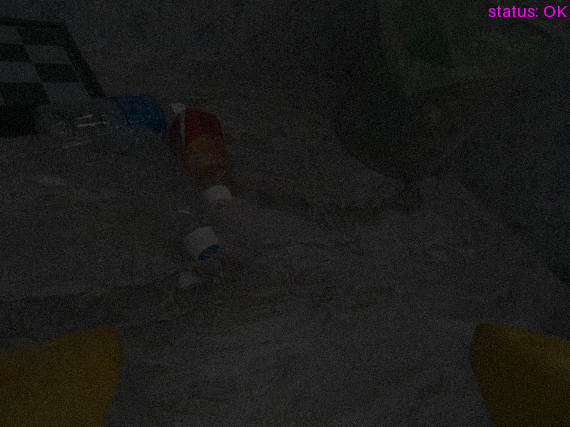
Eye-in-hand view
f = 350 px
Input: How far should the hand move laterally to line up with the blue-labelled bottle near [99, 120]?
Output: left: 202 mm
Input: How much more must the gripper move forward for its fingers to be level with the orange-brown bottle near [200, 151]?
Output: around 309 mm
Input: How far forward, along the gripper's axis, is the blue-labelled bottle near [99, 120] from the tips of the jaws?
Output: around 295 mm
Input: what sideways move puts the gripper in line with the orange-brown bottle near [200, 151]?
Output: left: 103 mm
